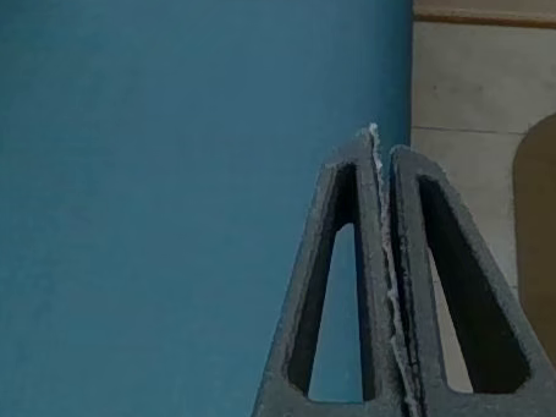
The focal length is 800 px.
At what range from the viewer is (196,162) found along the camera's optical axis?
700 mm

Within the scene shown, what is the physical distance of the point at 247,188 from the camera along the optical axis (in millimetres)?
679

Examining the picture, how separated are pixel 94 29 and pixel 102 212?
0.247 metres

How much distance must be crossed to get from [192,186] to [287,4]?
263 millimetres

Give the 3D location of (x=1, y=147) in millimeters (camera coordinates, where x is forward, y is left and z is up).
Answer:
(726, 246, 55)

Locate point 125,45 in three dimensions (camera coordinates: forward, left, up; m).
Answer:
(0.807, 0.152, 0.164)

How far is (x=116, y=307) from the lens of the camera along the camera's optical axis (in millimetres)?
607

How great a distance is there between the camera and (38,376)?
575 mm

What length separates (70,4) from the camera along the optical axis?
857 millimetres

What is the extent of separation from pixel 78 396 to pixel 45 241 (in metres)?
0.144

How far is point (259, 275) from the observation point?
0.622 meters

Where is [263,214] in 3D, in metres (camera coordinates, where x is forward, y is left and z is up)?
(0.660, 0.011, -0.004)

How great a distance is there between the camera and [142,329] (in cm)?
59.5

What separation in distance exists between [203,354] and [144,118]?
25.6 centimetres

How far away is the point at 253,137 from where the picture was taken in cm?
71.7

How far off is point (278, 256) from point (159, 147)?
0.161 meters

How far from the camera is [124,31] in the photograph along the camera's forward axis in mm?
822
